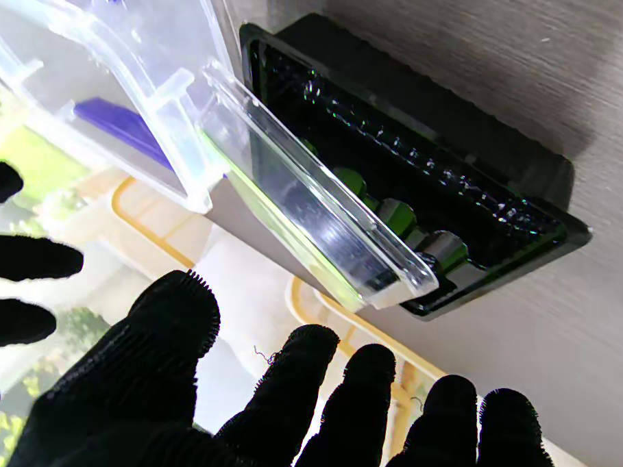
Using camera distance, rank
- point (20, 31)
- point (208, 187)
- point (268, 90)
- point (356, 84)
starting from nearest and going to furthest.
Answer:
point (356, 84)
point (268, 90)
point (208, 187)
point (20, 31)

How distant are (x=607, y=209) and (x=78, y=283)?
514 millimetres

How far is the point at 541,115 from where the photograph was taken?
0.450 feet

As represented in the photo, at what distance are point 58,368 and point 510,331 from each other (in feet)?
1.480

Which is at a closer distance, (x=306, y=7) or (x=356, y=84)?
(x=356, y=84)

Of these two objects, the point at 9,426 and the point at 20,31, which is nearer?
the point at 20,31

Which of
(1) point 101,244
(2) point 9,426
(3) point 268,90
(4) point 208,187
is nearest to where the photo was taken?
(3) point 268,90

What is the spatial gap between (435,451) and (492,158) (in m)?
0.091

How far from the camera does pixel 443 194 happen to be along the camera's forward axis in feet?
0.454

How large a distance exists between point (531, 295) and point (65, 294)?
0.485 m

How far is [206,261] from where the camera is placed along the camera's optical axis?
0.501 metres

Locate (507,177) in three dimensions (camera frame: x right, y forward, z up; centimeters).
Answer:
(6.3, 12.1, 1.8)

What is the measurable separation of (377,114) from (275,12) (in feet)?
0.279

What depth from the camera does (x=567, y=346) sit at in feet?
0.789

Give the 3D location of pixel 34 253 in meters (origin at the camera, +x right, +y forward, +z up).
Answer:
(-0.131, 0.179, -0.009)

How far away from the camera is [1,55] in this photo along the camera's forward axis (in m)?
0.284

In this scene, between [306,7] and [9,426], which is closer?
[306,7]

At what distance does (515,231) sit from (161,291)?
0.379ft

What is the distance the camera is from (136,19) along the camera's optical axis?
175 mm

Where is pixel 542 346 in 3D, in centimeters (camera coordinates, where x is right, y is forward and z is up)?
(16.4, 25.8, -8.0)

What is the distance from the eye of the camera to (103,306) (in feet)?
1.474

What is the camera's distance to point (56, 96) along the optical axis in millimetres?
314

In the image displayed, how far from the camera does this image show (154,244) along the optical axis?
19.86 inches
